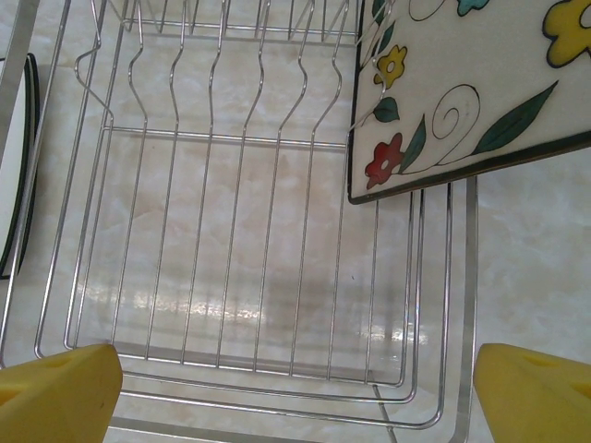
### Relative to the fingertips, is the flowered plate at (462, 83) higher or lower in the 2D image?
higher

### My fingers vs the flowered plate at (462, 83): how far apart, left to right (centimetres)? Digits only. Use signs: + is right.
9.9

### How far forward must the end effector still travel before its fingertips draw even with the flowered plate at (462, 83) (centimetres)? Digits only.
16.0

